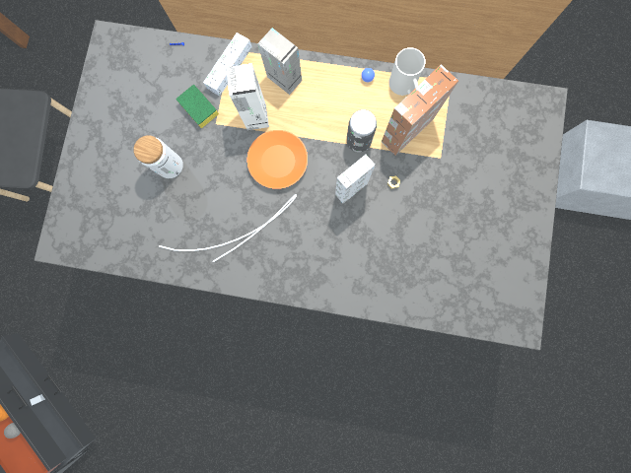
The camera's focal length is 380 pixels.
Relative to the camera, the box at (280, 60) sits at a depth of 995 millimeters.
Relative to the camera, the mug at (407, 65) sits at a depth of 1127 millimeters.
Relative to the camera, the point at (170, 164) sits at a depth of 1057 millimeters.
